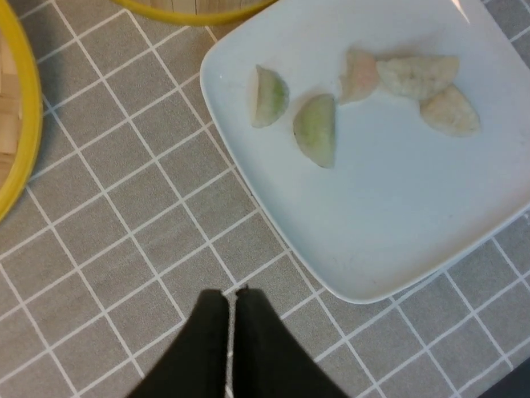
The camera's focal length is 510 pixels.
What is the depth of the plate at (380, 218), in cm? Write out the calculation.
Physical span ≈ 24.0 cm
Opposite edges: (261, 205), (503, 34)
Span in pixels = √((503 − 261)² + (205 − 34)²) = 296 px
Distance from the camera = focal length × physical span / span in pixels = 510 × 24.0 / 296 = 41.4 cm
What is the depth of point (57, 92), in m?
0.413
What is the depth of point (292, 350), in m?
0.087
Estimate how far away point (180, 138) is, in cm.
41.1
